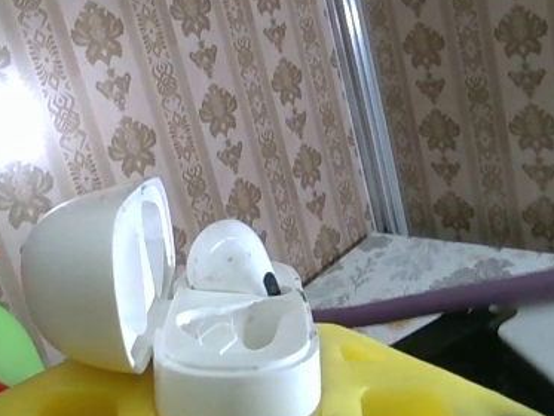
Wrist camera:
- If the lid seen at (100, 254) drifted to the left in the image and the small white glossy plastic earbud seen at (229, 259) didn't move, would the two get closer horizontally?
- No.
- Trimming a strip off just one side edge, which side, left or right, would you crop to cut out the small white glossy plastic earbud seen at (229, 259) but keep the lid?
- Right.
